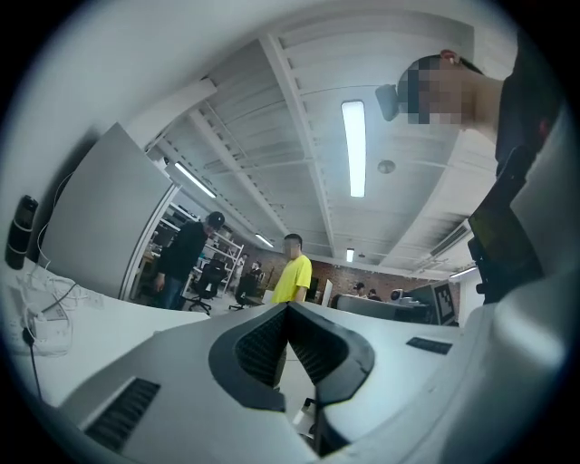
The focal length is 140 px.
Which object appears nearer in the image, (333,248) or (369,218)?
(369,218)

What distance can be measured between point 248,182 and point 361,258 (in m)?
4.40

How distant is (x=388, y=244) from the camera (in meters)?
3.33

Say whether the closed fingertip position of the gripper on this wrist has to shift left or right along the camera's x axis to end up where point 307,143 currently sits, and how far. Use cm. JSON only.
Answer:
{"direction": "right", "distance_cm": 21.3}

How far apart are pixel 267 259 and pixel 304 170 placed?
4.64 meters

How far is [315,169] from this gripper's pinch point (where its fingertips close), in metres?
1.98

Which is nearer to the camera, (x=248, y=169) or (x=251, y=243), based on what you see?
(x=248, y=169)

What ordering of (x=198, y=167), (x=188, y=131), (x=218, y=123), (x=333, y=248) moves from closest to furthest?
(x=218, y=123) < (x=188, y=131) < (x=198, y=167) < (x=333, y=248)

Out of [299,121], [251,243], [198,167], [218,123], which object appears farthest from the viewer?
[251,243]

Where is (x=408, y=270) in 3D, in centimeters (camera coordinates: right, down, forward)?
(426.8, 137.2, 395.0)

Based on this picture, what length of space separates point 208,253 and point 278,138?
186.92 inches

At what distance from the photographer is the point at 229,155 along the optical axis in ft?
7.21

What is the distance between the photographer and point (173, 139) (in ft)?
6.83

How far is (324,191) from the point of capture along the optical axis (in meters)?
2.38

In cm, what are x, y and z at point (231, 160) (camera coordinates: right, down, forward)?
(-106.1, -131.8, 225.8)

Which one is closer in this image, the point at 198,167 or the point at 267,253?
the point at 198,167

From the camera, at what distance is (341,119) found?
124.3 centimetres

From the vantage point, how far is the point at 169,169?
8.790ft

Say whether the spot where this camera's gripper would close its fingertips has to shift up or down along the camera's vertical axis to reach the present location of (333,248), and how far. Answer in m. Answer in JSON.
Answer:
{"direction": "down", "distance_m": 0.481}

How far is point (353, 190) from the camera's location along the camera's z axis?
1.65 metres

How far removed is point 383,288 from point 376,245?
178.6cm

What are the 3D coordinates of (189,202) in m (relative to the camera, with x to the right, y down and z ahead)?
(-3.249, -0.979, 3.885)

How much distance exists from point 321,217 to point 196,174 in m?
3.49

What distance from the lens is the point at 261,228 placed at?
5328 millimetres

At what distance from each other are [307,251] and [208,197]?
13.582ft

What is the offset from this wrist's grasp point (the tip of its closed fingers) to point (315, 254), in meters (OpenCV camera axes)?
(1.075, 0.841, 5.422)

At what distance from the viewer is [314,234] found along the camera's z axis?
428.8 cm
